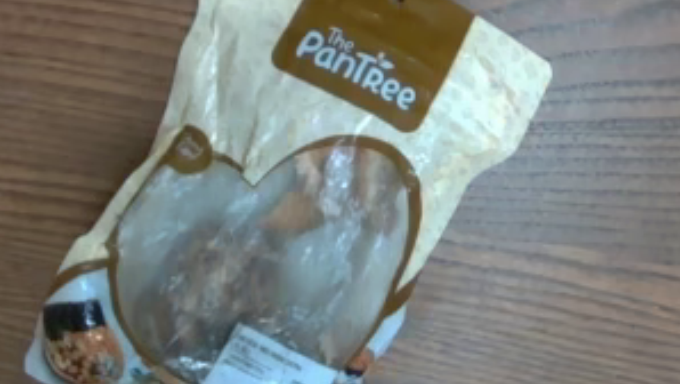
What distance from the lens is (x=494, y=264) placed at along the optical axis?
0.341 m

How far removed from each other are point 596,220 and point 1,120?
27.8 cm

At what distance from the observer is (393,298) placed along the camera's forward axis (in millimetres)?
333

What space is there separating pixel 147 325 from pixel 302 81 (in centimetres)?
12.1

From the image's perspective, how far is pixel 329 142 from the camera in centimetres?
30.6

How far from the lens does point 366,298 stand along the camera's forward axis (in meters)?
0.323

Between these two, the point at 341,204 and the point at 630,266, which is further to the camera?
the point at 630,266

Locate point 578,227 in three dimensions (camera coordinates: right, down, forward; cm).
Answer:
(10.8, 1.6, 34.0)

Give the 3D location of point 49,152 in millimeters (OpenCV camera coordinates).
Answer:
(-135, -19, 341)

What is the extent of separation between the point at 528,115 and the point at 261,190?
12.2 cm

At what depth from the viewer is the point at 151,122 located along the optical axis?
0.339m

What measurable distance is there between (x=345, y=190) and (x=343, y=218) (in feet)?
0.039

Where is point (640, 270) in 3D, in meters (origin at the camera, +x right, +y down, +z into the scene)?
(0.136, 0.036, 0.341)

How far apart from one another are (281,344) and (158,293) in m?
0.056

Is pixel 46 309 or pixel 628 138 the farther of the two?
pixel 628 138

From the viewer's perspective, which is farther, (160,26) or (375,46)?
(160,26)

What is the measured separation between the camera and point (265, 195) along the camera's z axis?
1.027ft

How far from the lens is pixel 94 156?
340mm

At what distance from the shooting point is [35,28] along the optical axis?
338 mm

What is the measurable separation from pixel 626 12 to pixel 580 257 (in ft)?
0.369

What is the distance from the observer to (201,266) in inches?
12.30
